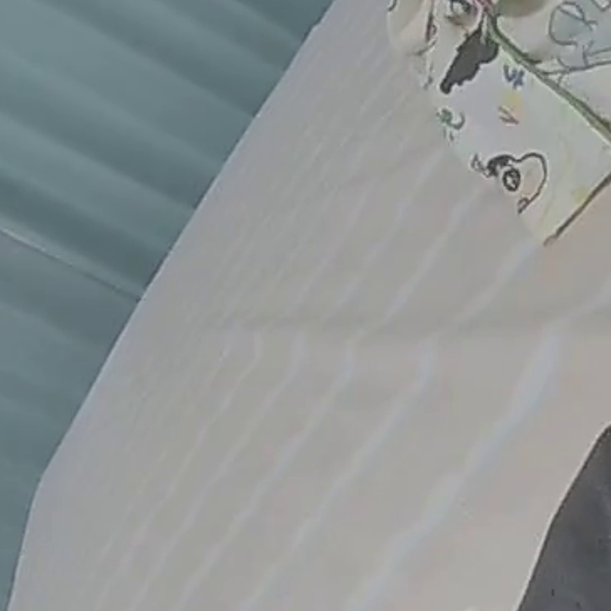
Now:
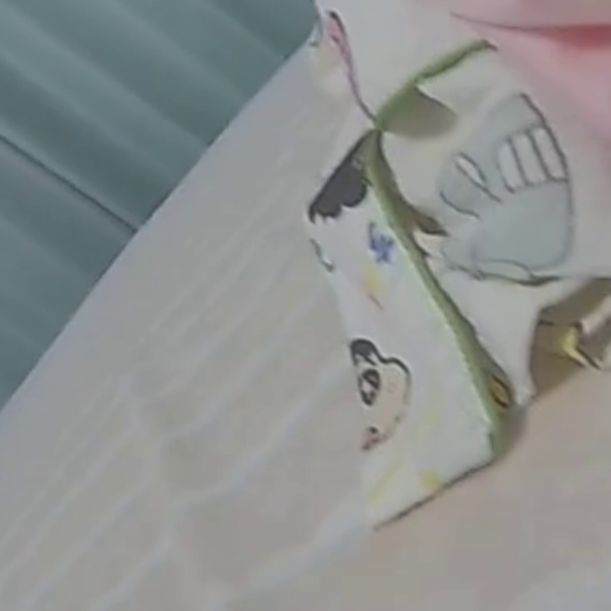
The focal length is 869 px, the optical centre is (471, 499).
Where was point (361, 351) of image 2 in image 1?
[497, 165]
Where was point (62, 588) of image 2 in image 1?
[235, 473]
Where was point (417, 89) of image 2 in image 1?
out of view
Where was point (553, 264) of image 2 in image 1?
out of view
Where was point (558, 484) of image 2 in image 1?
out of view
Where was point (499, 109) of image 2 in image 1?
out of view
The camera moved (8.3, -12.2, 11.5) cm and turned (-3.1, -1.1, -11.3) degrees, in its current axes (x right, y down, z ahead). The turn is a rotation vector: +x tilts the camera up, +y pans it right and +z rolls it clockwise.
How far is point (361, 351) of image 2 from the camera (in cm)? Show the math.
Match in image 1: (497, 165)
Lens distortion: too large to triangulate
Depth by eye: about 25.1 cm
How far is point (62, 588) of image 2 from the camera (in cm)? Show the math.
Match in image 1: (235, 473)
Lens distortion: too large to triangulate
Depth by eye: about 43.3 cm
